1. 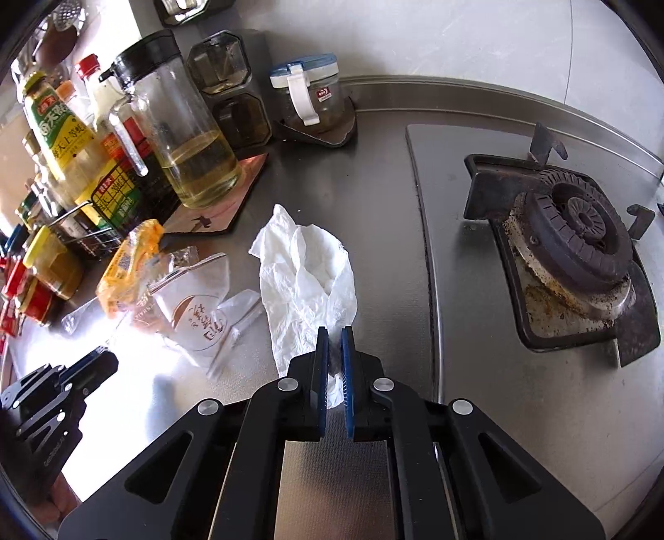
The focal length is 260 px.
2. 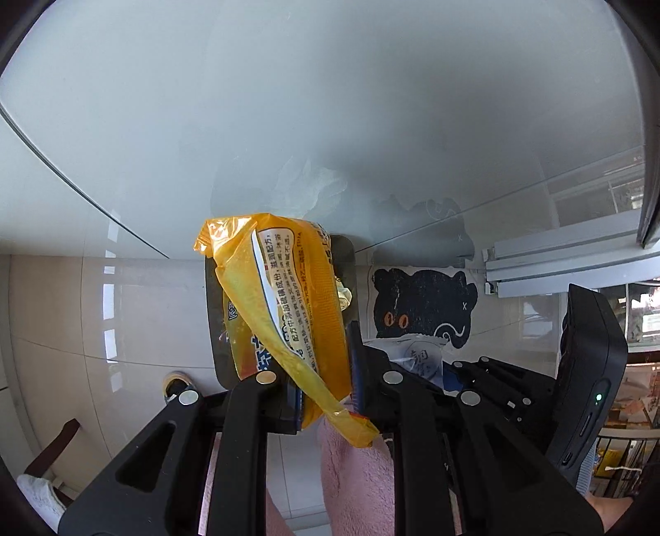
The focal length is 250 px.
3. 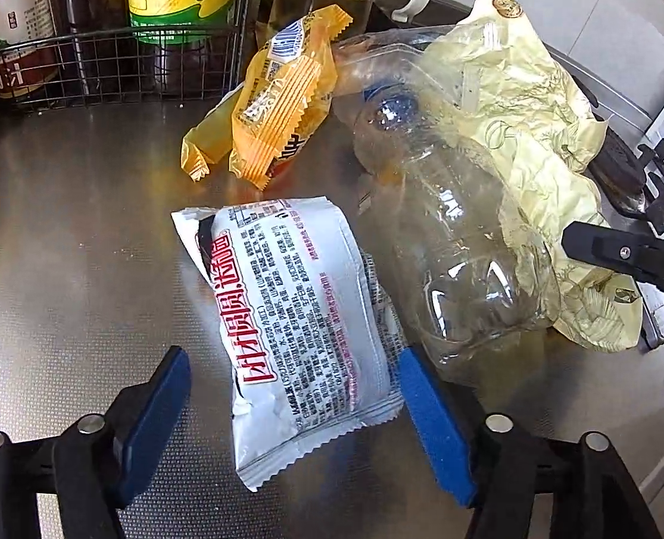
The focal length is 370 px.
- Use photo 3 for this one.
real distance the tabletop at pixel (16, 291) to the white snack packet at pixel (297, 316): 120 millimeters
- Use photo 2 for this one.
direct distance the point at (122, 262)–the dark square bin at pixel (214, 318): 481 millimeters
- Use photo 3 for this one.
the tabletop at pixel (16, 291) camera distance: 110 millimeters
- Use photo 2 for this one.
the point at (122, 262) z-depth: 513 millimeters
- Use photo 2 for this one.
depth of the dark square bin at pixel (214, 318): 283 millimeters
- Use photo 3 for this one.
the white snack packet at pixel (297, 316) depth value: 100 millimeters
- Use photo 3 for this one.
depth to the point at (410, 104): 156 millimeters
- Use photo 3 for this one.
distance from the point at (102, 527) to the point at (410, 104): 182 millimeters
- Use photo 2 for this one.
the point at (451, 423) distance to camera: 62 millimeters
